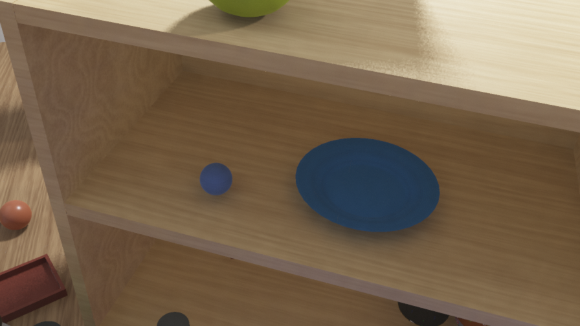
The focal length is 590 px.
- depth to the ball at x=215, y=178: 57cm.
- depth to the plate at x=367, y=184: 61cm.
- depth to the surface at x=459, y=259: 54cm.
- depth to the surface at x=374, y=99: 72cm.
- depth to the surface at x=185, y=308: 73cm.
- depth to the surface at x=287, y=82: 75cm.
